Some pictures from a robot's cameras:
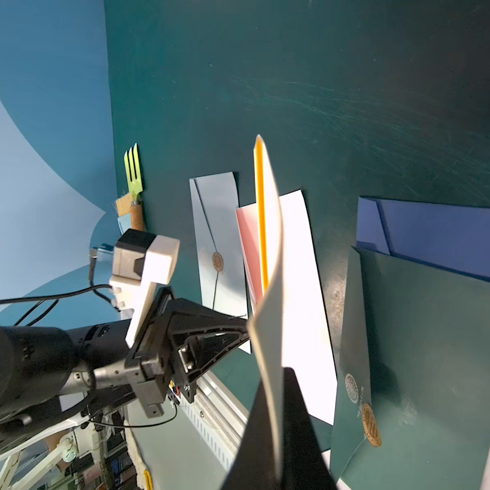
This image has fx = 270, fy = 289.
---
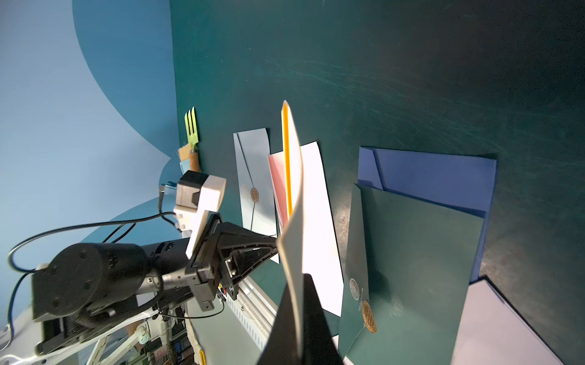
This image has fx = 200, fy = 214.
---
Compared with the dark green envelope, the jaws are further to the left in the image.
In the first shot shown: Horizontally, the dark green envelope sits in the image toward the right.
